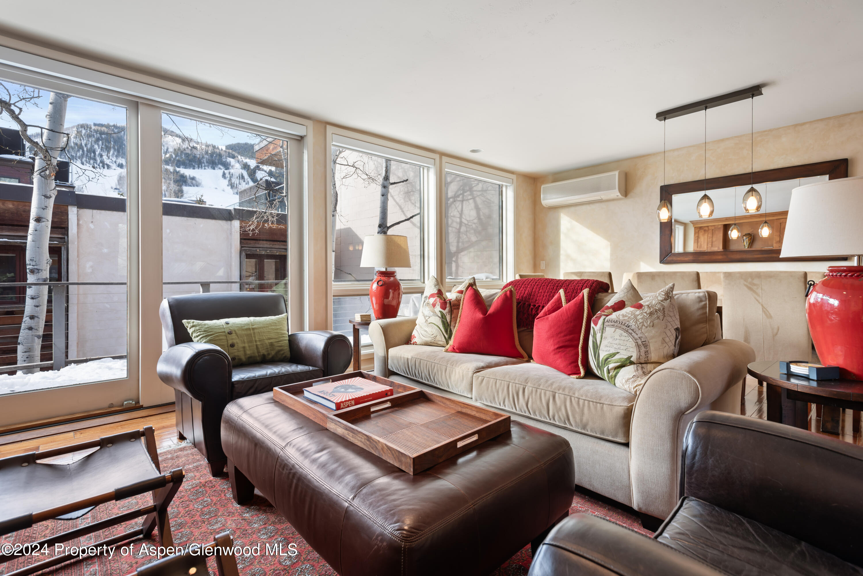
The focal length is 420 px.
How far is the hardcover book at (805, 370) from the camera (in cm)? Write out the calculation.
Edges: (779, 365), (839, 375)
True size ≈ 21.2 cm
Size in the image = √((839 - 779)² + (375 - 365)²) = 61 px
Distance from the camera = focal length × true size / size in the image = 420 × 21.2 / 61 = 146.0 cm
